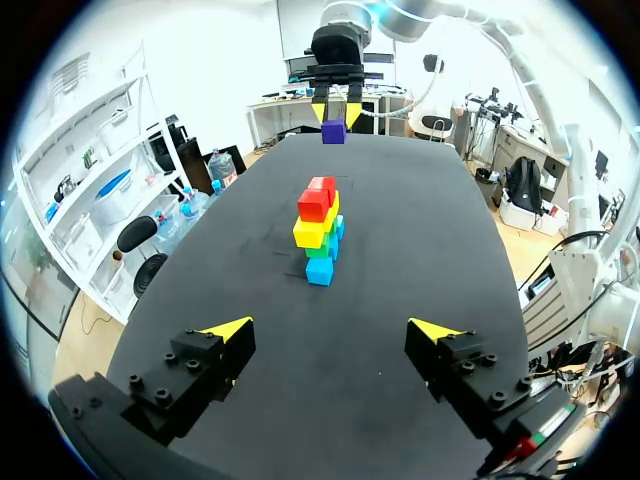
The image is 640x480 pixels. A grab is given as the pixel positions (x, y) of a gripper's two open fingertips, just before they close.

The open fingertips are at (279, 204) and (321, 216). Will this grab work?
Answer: No

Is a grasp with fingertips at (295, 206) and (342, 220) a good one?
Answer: Yes

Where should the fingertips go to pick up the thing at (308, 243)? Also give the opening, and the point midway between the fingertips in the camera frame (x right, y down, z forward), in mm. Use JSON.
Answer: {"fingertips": [[292, 210], [345, 213]], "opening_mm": 71, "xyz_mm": [-15, -43, 273]}

